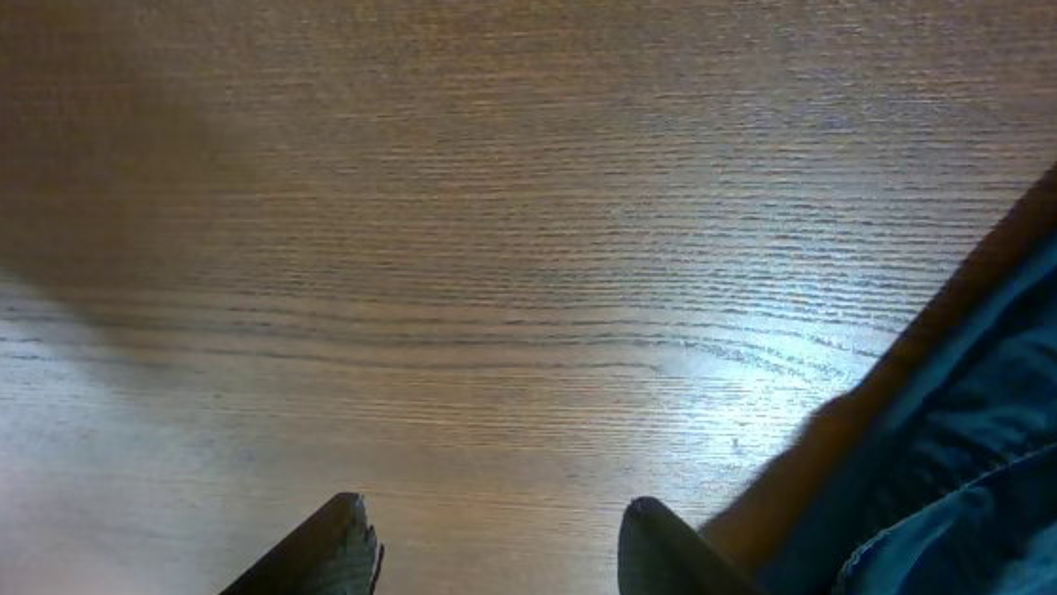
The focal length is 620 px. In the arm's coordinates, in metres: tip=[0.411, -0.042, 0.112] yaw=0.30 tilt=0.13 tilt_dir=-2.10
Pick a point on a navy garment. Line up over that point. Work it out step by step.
Navy garment: pixel (949, 527)
Spot straight below the gripper: (530, 226)
Gap right in the image ≈ 0.145 m
Gap up in the image ≈ -0.090 m
Image right, in the arm's axes = (cos(yaw), sin(yaw)) = (cos(0.30), sin(0.30)) = (0.955, 0.296)
Image up, in the arm's axes = (-sin(yaw), cos(yaw)) = (-0.296, 0.955)
Move = gap right · image right + gap up · image up = 0.145 · (0.955, 0.296) + (-0.090) · (-0.296, 0.955) = (0.165, -0.043) m
Target = tip + move = (0.411, -0.042) + (0.165, -0.043) = (0.576, -0.085) m
Length of the move = √(0.165² + (-0.043)²) = 0.171 m
Lined up before the move (within 0.02 m)? 0.171 ≥ 0.02, so no
